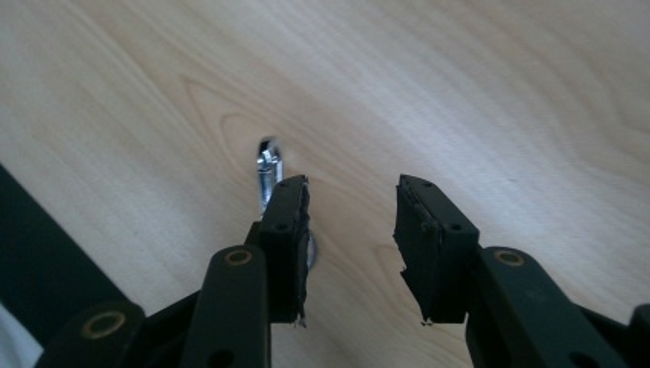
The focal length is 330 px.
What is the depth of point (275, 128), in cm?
16.6
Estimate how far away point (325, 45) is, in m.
0.17
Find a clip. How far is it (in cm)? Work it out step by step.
Position in the image: (267, 170)
Edge pixels: (258, 174), (282, 174)
Apparent size = 282 - 258 = 24 px
Physical size: about 1.2 cm
Depth = focal length * physical size / apparent size = 330 * 1.2 / 24 = 16.5 cm
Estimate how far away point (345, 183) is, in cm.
16.1
